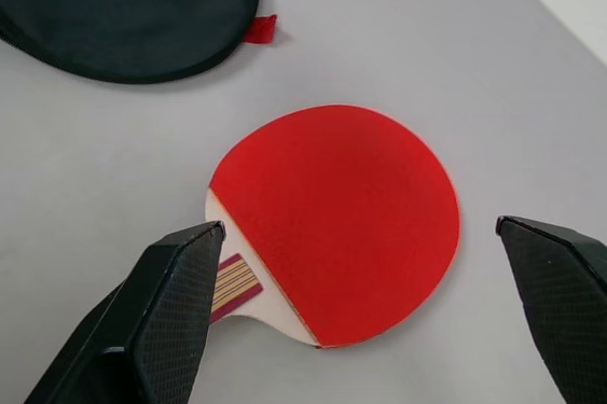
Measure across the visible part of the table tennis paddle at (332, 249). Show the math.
True size ≈ 16.0 cm
Opposite edges: (332, 106), (332, 346)
Size in the image = 346 - 106 = 240 px
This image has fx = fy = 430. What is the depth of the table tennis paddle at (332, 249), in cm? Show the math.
Depth = focal length * true size / size in the image = 430 * 16.0 / 240 = 28.7 cm
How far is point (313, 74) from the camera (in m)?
0.320
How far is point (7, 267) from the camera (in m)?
0.227
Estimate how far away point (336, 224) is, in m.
0.267
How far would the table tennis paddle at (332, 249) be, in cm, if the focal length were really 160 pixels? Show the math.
Depth = focal length * true size / size in the image = 160 * 16.0 / 240 = 10.7 cm
